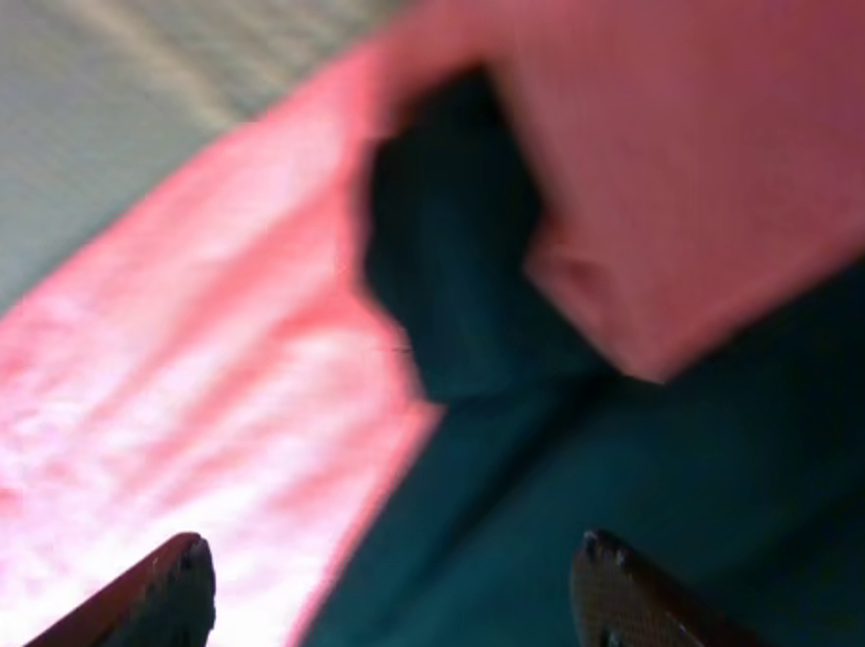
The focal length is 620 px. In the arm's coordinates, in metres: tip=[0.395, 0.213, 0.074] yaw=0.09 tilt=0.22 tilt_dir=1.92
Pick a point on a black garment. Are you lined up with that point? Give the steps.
Black garment: at (791, 474)
Spot straight below the gripper: (405, 418)
Gap right in the picture ≈ 0.092 m
Gap up in the picture ≈ -0.008 m
Picture right, in the arm's axes = (cos(yaw), sin(yaw)) = (cos(0.09), sin(0.09)) = (0.996, 0.090)
Picture up, in the arm's axes = (-sin(yaw), cos(yaw)) = (-0.090, 0.996)
Move = gap right × picture right + gap up × picture up = 0.092 × (0.996, 0.090) + (-0.008) × (-0.090, 0.996) = (0.092, 0.000) m
Target = tip + move = (0.395, 0.213) + (0.092, 0.000) = (0.487, 0.213) m
Distance to move = √(0.092² + 0.000²) = 0.092 m
Lined up (within 0.02 m)? 0.092 ≥ 0.02, so no
